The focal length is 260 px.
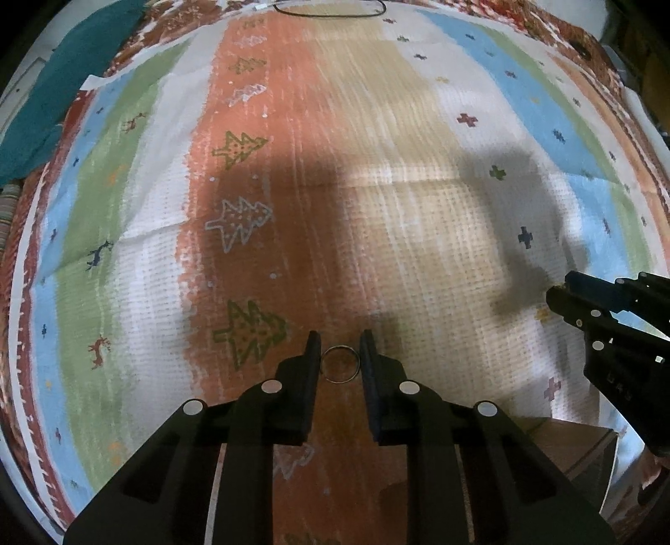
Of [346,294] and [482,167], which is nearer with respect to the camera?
[346,294]

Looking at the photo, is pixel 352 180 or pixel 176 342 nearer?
pixel 176 342

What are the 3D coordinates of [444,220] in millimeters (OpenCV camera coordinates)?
(67, -36, 153)

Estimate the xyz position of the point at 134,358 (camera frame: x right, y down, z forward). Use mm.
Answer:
(-137, 55, 125)

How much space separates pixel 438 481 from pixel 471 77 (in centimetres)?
33.1

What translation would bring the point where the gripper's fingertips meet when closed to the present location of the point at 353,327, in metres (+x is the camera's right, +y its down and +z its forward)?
(0.008, -0.008, 0.005)

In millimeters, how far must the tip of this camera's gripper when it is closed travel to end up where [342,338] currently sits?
4

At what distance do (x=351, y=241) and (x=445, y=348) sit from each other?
0.270 feet

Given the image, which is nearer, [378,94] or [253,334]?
[253,334]

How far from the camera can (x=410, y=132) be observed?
0.560 feet

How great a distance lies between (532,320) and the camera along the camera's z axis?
0.137m

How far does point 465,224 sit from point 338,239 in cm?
8.5

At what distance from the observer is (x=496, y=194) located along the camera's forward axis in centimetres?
15.8

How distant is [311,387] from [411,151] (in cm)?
16.4

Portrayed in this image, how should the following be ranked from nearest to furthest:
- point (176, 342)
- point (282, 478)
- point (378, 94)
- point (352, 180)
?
1. point (282, 478)
2. point (176, 342)
3. point (352, 180)
4. point (378, 94)

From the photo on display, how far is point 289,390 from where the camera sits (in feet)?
0.242

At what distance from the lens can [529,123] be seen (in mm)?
180

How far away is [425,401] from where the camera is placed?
0.067 meters

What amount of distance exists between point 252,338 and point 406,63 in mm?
288

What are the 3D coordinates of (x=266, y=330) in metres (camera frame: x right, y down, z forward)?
(-0.039, 0.029, 0.133)

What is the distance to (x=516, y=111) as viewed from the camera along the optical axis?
0.183 metres

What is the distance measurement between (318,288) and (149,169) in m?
0.179

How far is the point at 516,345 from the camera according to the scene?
134 mm

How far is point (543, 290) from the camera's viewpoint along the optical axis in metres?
0.142

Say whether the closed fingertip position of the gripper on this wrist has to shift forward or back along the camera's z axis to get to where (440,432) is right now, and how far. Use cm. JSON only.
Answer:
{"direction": "back", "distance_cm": 7.7}

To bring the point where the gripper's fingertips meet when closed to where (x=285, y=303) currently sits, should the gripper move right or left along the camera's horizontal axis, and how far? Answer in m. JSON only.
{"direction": "left", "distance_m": 0.029}

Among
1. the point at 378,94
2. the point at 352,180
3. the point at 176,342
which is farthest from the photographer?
the point at 378,94
